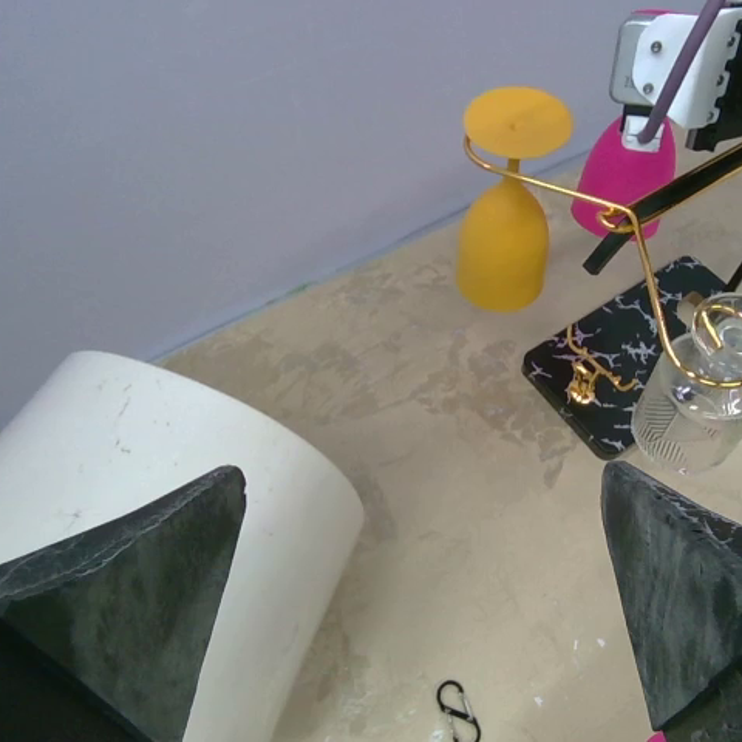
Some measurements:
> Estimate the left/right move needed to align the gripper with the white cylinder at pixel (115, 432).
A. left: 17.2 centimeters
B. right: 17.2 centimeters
A. left: 17.2 centimeters
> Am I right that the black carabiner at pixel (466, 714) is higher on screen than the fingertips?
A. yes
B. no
B. no
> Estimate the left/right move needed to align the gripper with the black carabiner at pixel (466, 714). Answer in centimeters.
Right: 1.8 centimeters
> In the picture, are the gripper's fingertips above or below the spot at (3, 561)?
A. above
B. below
A. above
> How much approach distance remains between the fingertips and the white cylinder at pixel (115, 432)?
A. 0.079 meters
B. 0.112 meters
B. 0.112 meters
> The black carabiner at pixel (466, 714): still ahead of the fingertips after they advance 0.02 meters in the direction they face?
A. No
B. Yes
B. Yes
